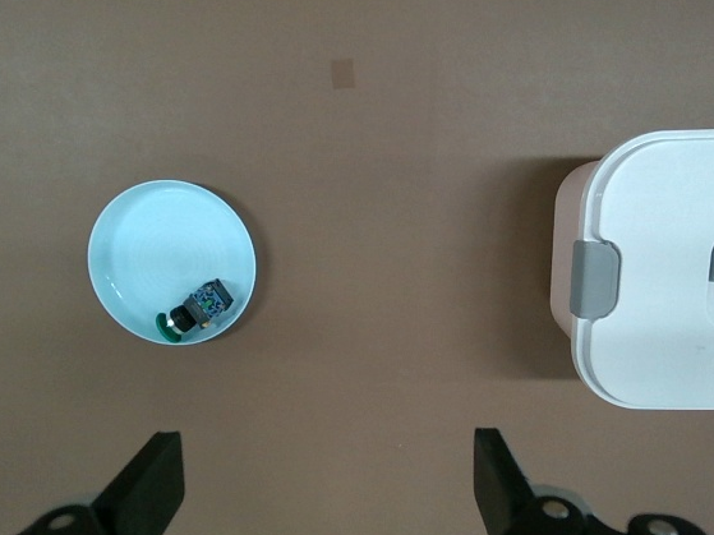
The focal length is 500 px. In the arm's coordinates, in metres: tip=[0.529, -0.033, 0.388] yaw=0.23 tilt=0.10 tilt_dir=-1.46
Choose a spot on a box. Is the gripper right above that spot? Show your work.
Box: at (678, 272)
Going straight down, the gripper lands at: (357, 242)
Offset right in the image ≈ 0.268 m
Offset up in the image ≈ -0.005 m
Image right, in the arm's axes = (cos(yaw), sin(yaw)) = (cos(0.23), sin(0.23)) = (0.974, 0.228)
Image up, in the arm's axes = (-sin(yaw), cos(yaw)) = (-0.228, 0.974)
Move = offset right · image right + offset up · image up = 0.268 · (0.974, 0.228) + (-0.005) · (-0.228, 0.974) = (0.262, 0.056) m
Target = tip + move = (0.529, -0.033) + (0.262, 0.056) = (0.791, 0.023) m
Distance to move = √(0.262² + 0.056²) = 0.268 m
Lined up (within 0.02 m)? 0.268 ≥ 0.02, so no
